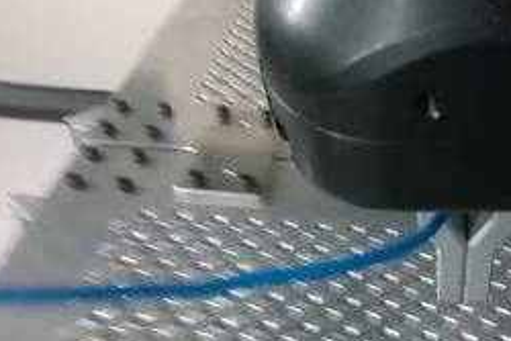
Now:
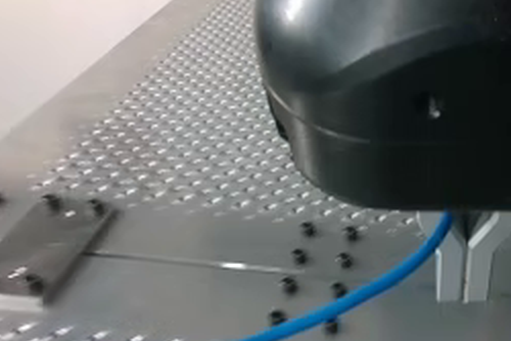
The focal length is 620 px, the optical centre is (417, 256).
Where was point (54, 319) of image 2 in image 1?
[274, 213]
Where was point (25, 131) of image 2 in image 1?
[160, 50]
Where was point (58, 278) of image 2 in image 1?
[263, 178]
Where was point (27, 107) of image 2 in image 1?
[147, 27]
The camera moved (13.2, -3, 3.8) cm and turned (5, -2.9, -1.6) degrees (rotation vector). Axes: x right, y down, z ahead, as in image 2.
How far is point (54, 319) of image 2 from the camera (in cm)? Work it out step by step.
Same point in image 1: (274, 213)
Lens distortion: small
With the camera's turn undone = (274, 213) rotated by (-5, 2.9, 1.6) degrees = (308, 264)
Shift in x = 308 − 54 = 254 px
Pixels from centre = 308 − 417 = -109 px
Depth = (focal length × move right − pixels from centre × move ahead) / shift = (620 × 13.2 − (-109) × 3.8) / 254 = (8184 − (-414.2)) / 254 = 8598.2 / 254 = 33.9 cm
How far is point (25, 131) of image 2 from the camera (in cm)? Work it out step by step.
Same point in image 1: (160, 50)
Lens distortion: small
With the camera's turn undone = (160, 50) rotated by (-5, 2.9, 1.6) degrees = (207, 105)
Shift in x = 207 − 25 = 182 px
Pixels from centre = 207 − 417 = -210 px
Depth = (focal length × move right − pixels from centre × move ahead) / shift = (620 × 13.2 − (-210) × 3.8) / 182 = (8184 − (-798)) / 182 = 8982 / 182 = 49.4 cm
